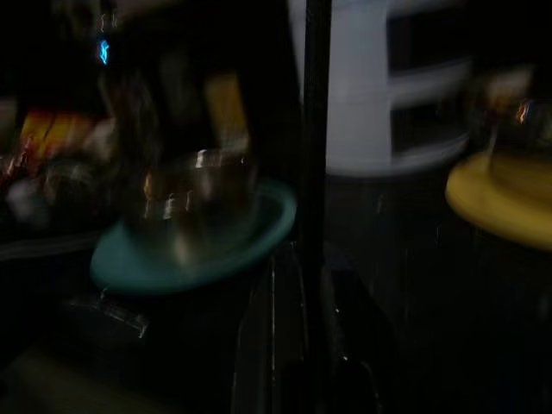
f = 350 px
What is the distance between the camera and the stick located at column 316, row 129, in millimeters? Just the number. 81
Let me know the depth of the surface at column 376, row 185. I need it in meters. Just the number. 0.425
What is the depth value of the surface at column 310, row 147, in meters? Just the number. 0.082
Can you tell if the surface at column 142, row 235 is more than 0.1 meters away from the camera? yes
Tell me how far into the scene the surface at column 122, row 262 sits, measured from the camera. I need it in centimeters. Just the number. 33.3
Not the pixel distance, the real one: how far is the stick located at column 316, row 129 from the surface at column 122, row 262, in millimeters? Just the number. 307
